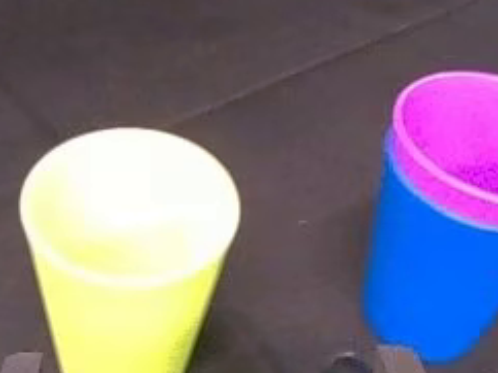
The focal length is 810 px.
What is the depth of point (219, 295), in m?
0.318
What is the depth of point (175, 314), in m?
0.233
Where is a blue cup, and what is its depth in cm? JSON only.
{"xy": [445, 275], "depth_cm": 26.0}
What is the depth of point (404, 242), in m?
0.266
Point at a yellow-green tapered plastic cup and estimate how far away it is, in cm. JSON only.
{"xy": [130, 209], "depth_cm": 26.9}
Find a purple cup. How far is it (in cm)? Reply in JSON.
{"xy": [486, 147], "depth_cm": 29.3}
